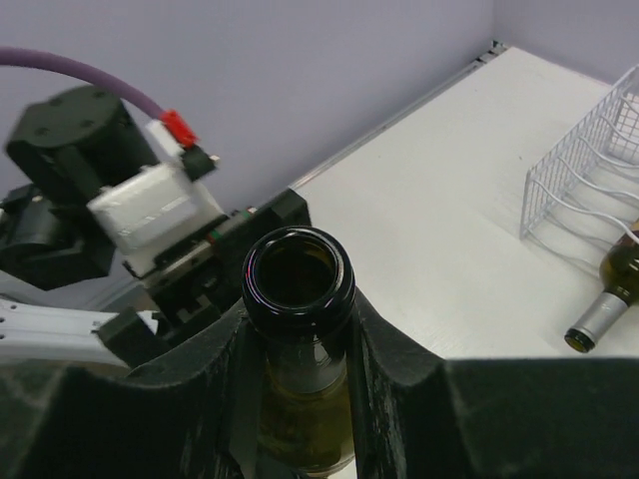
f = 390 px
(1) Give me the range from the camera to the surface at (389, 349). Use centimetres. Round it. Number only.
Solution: 8
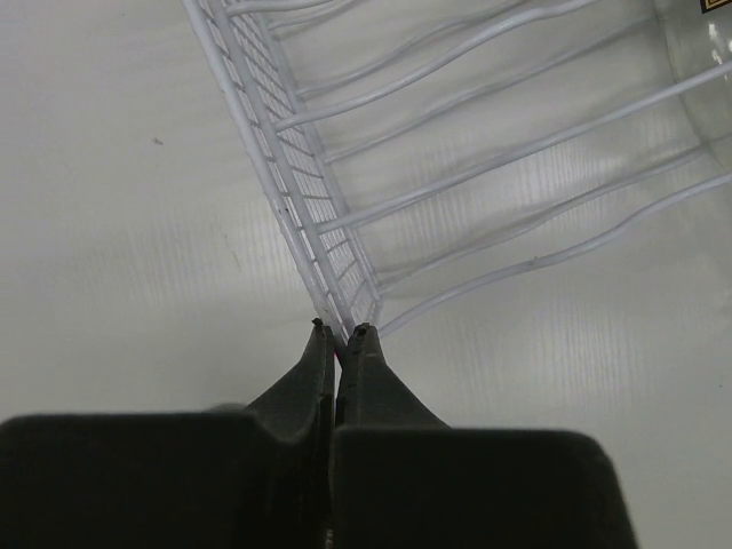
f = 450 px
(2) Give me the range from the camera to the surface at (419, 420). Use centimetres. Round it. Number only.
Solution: 8
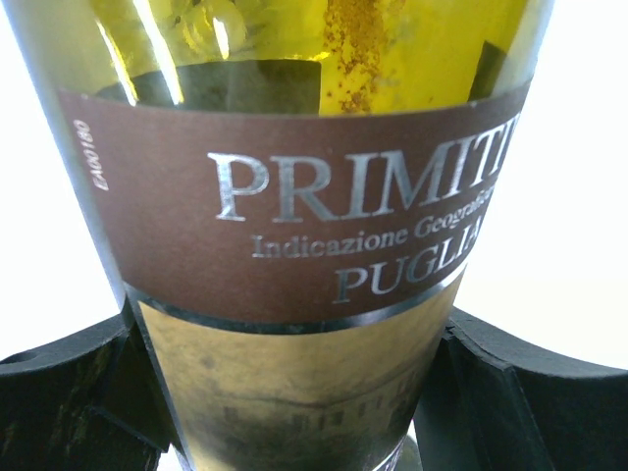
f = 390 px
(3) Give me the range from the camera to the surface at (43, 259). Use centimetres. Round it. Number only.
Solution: 47
